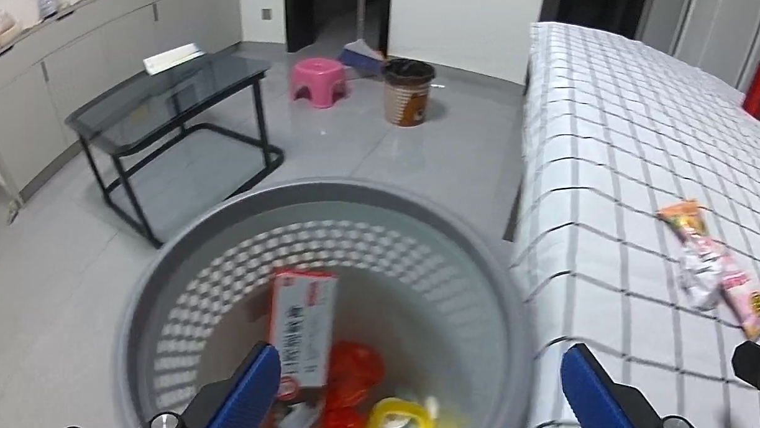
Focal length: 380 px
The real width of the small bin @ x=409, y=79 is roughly 0.21m.
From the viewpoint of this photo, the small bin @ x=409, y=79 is 1.61m away.
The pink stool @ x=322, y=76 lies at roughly 1.76m from the camera.
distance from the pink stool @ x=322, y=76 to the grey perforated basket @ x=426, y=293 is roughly 1.75m
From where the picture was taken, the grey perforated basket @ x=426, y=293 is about 0.33m away.
